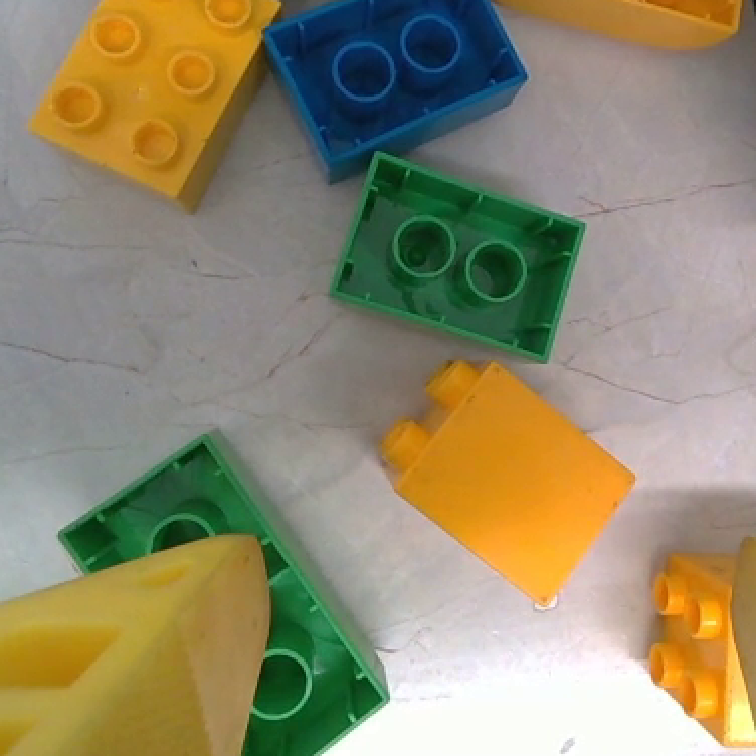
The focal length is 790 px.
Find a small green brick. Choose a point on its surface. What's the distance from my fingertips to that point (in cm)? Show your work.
Where the fingertips would meet: pixel (501, 580), depth ≈ 9.3 cm
Small green brick: pixel (461, 256), depth ≈ 17.7 cm
Forward = object depth − fingertip depth = 17.7 − 9.3 = 8.4 cm
Right of the fingertips ≈ -0.8 cm
Down from the fingertips ≈ -4.1 cm
Total distance = √(forward² + right² + down²) = √(8.4² + (-0.8)² + (-4.1)²) = 9.4 cm
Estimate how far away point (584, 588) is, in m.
0.187
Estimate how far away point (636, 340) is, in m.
0.196
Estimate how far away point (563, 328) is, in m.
0.192
